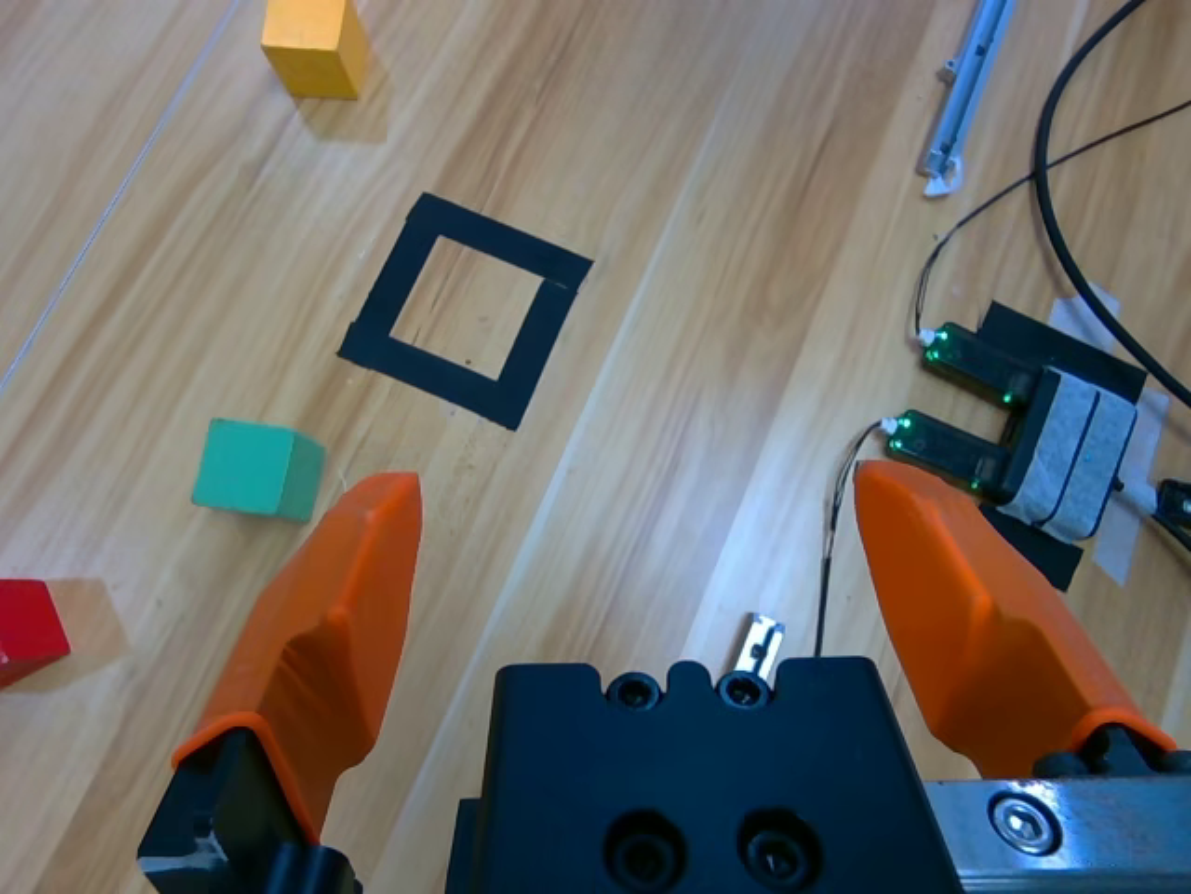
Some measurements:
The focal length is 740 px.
Prompt: Any idea how wide the green cube at [257, 468] is, in millimetres? Number only.
Response: 55

